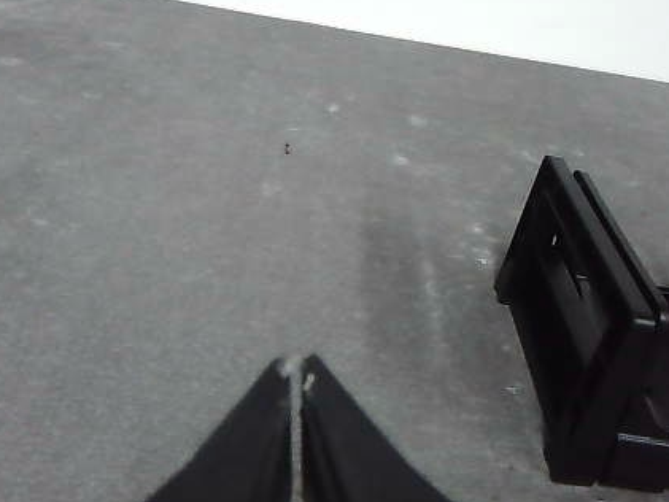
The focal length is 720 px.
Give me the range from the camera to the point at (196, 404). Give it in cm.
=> Looks like 28.0 centimeters.
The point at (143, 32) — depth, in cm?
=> 60.7 centimeters.
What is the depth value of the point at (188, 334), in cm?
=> Roughly 31.1 centimeters from the viewpoint.
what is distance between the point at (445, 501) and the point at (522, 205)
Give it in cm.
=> Looks like 40.1 centimeters.
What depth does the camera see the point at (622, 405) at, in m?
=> Maybe 0.264 meters.
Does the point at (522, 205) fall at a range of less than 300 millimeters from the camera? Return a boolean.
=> false
